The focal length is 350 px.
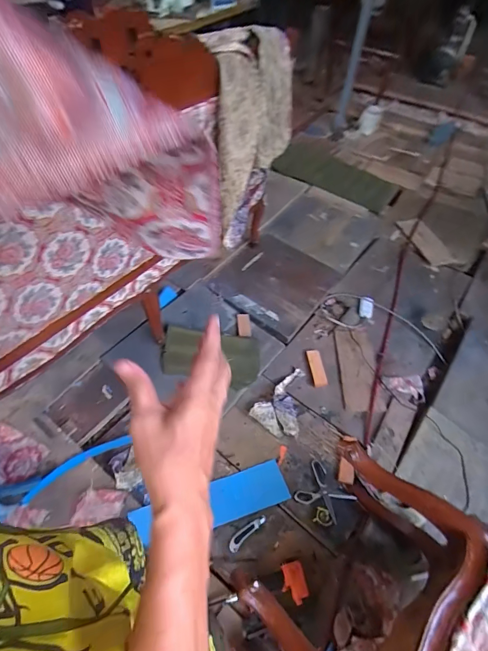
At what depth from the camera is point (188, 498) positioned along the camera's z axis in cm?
28.8

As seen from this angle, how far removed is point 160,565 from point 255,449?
3.712ft

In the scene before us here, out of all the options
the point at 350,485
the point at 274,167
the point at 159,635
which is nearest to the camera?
the point at 159,635

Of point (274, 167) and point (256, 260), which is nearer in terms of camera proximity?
point (256, 260)

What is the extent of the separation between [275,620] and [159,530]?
1.811ft

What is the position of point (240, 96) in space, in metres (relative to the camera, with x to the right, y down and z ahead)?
(-0.010, -0.678, 1.034)

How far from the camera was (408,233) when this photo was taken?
7.040 ft

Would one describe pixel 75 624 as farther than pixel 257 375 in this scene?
No

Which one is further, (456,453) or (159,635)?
(456,453)

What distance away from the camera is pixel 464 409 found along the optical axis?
56.86 inches

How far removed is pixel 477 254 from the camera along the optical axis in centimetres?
208.6

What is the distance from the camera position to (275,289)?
1895mm

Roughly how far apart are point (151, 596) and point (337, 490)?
1131mm

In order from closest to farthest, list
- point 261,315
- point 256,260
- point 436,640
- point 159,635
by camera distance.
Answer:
point 159,635 < point 436,640 < point 261,315 < point 256,260

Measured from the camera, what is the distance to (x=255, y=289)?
6.149ft

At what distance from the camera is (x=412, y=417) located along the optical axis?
142.2 centimetres

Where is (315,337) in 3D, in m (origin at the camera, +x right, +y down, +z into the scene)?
(0.351, 0.061, 1.715)

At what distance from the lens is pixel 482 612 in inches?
22.85

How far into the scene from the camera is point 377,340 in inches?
67.30

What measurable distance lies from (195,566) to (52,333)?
3.102ft

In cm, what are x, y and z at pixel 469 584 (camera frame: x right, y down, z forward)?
(39.8, 45.8, 61.7)

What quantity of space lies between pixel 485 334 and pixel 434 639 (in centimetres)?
152.0

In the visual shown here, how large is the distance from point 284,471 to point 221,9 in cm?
244.3
